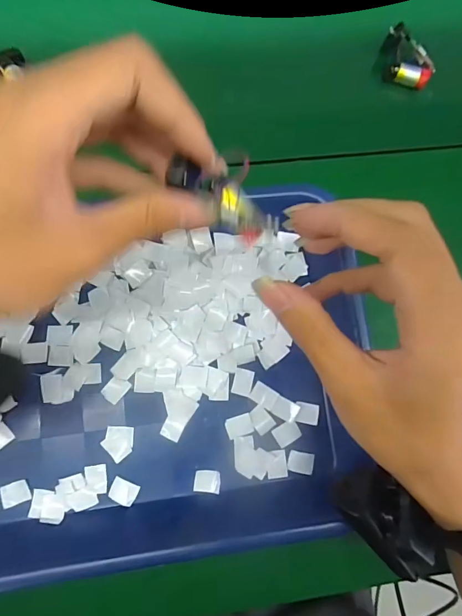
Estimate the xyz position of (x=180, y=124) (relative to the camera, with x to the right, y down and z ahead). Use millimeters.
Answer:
(-20, -71, 151)

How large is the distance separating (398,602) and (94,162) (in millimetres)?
555

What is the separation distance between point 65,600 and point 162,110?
1.403ft

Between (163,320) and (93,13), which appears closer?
(163,320)

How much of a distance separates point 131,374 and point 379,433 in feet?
0.61

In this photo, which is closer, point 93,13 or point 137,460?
point 137,460

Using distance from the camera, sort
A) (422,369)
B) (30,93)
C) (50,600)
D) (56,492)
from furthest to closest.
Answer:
(50,600) → (56,492) → (422,369) → (30,93)

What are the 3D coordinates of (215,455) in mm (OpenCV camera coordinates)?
(-12, 111, 291)

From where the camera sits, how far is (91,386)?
0.29 meters

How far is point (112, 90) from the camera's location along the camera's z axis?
12.9cm

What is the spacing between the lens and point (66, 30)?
74.5 centimetres

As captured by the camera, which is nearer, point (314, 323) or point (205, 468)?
point (314, 323)

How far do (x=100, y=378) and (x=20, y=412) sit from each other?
0.06 metres

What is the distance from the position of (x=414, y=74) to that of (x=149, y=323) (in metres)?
0.32

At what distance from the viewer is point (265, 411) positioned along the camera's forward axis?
298 millimetres

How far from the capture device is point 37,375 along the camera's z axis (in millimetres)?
288

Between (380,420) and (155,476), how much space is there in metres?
0.18

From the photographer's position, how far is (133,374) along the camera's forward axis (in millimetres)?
294

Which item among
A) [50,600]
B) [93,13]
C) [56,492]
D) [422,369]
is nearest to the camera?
[422,369]

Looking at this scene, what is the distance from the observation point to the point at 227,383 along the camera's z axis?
29.8 cm

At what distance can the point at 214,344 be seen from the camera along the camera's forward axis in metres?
0.30

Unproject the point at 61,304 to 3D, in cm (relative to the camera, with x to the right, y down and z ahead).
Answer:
(-13.1, -0.3, 29.8)

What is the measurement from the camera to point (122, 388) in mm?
291
